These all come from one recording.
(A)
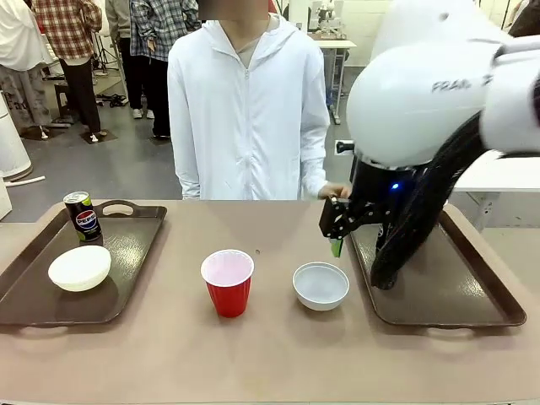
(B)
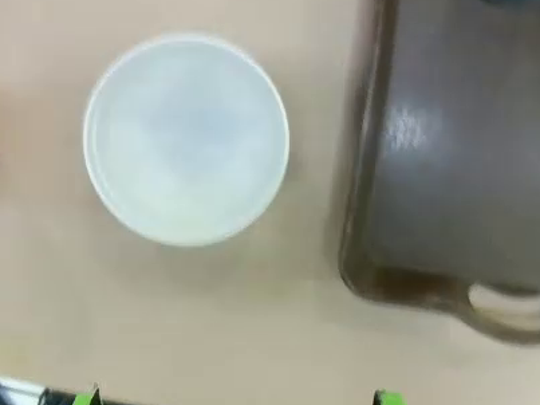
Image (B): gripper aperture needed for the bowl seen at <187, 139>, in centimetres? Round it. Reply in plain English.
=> roughly 11 cm
